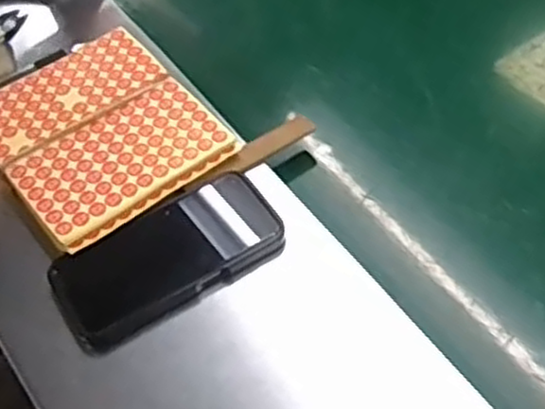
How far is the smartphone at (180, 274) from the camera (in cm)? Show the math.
Edges: (62, 316), (274, 210)
Real span across the line of sight ≈ 17.6 cm
Span in pixels = √((274 - 62)² + (316 - 210)²) = 237 px
Focal length ≈ 730 px
Distance = focal length × real span / span in pixels = 730 × 17.6 / 237 = 54.2 cm
